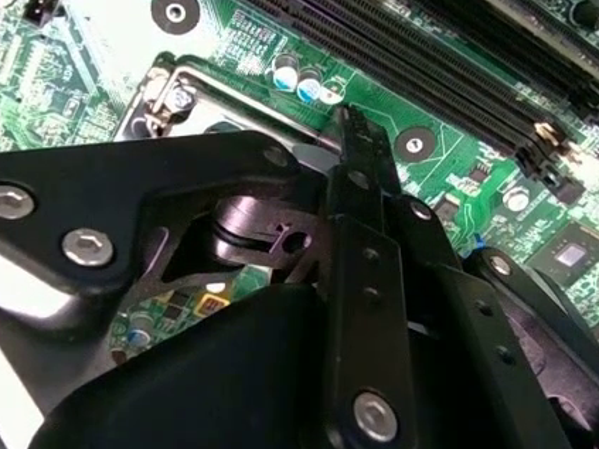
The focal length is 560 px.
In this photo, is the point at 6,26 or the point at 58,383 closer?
the point at 58,383

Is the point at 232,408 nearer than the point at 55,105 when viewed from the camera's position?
Yes

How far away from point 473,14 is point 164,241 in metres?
0.092

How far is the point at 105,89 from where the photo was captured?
0.148 metres

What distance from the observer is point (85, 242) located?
0.073 m

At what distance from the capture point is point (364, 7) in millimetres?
131

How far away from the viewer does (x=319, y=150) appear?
0.140m

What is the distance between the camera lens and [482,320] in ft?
0.303

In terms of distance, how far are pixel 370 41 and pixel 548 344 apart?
80 mm

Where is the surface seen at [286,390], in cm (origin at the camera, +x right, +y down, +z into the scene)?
(-0.2, 2.1, 7.3)

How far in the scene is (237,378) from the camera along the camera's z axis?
0.235 feet

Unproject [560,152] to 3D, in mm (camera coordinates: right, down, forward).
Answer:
(69, -19, 147)

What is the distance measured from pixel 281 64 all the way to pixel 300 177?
3.9 cm

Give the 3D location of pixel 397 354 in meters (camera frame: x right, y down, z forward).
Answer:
(0.013, 0.018, 0.078)

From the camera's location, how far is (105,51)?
5.56 inches

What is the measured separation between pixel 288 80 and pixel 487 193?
0.240 feet

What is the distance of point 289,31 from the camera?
0.138m

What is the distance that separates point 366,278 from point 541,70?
0.090 meters

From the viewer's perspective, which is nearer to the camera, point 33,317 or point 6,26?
point 33,317

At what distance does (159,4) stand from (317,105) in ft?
0.160

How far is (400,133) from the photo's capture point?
15.9 centimetres
